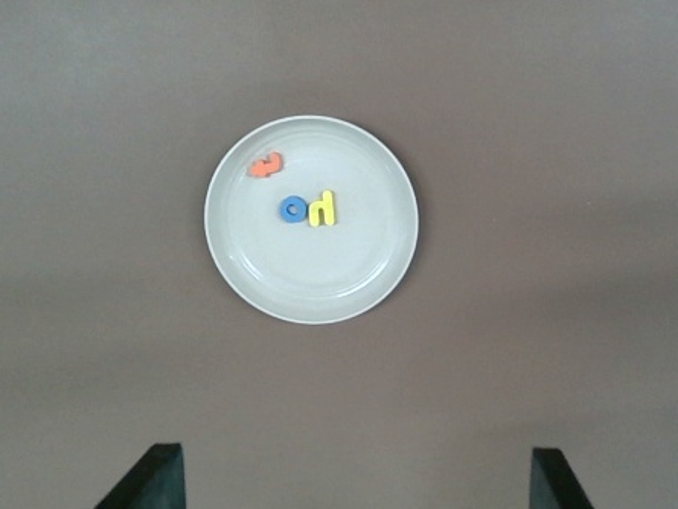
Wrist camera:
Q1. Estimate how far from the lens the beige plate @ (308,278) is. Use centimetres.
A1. Around 59.0 centimetres

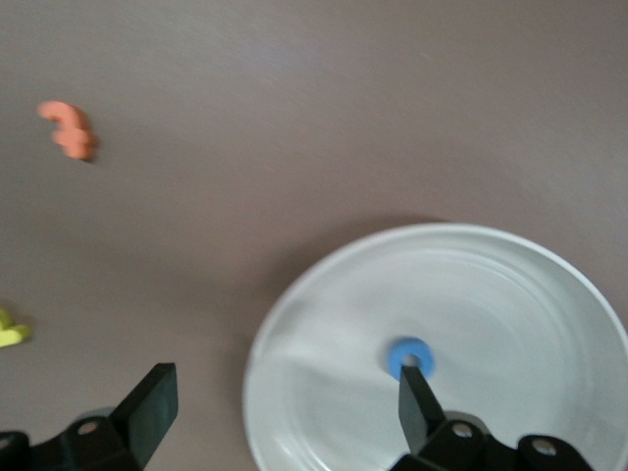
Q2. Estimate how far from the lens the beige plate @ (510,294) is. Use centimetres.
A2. Around 19.9 centimetres

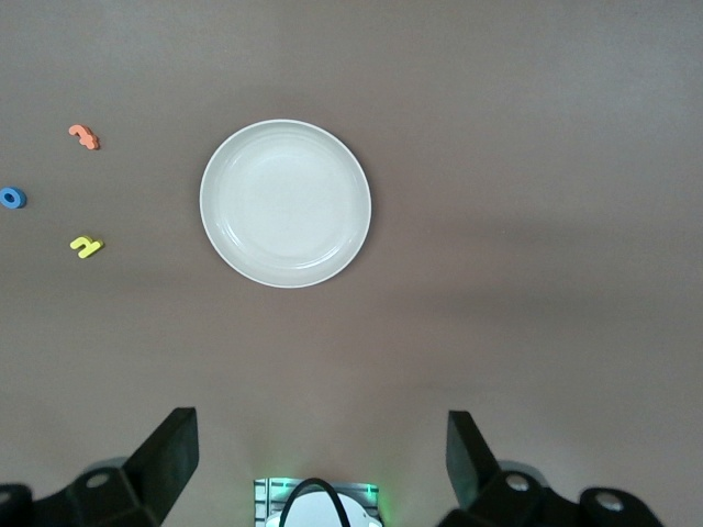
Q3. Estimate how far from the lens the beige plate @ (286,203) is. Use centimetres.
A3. Around 51.1 centimetres

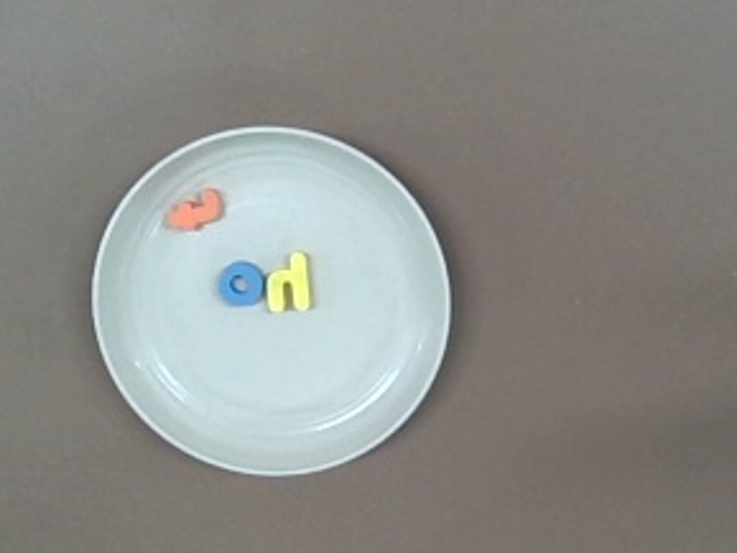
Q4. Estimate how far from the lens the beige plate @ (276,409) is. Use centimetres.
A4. Around 58.5 centimetres

